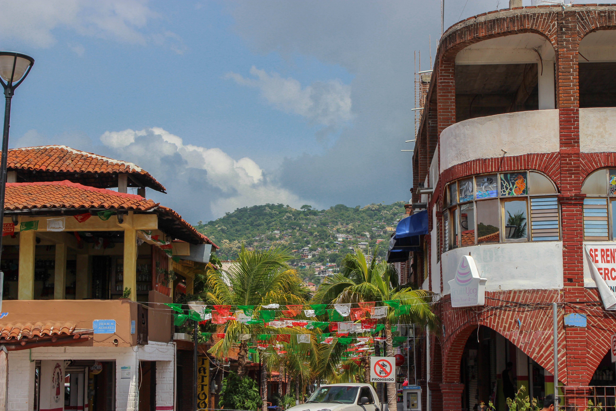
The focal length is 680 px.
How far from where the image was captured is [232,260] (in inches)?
907

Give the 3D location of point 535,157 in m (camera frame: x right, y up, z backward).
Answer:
(5.67, 1.20, -16.95)

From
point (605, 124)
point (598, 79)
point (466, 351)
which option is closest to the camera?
point (605, 124)

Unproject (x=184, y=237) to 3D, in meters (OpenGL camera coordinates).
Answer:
(-4.42, -1.15, -24.38)

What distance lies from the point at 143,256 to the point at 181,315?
3.25m

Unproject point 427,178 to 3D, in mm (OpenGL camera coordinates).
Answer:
(4262, 959, -24375)

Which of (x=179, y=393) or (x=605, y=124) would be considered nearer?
(x=605, y=124)

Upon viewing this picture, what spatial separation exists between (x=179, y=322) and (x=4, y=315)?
6.06m

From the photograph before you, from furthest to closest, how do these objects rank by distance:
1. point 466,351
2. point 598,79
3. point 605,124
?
point 466,351
point 598,79
point 605,124

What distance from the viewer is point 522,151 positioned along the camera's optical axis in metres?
17.2

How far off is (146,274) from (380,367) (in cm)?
911

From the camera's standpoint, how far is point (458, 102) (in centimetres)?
2514

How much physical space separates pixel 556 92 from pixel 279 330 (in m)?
12.4

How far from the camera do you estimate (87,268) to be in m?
23.2

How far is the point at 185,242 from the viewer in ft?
81.3

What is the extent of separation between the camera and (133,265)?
18734mm

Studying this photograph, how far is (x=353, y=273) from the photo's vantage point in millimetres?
26281

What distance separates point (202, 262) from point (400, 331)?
9.56m

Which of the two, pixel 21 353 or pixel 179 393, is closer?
pixel 21 353

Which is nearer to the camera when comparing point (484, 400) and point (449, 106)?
point (449, 106)

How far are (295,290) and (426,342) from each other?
5150mm

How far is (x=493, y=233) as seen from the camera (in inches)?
677

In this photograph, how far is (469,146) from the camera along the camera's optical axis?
59.0 feet
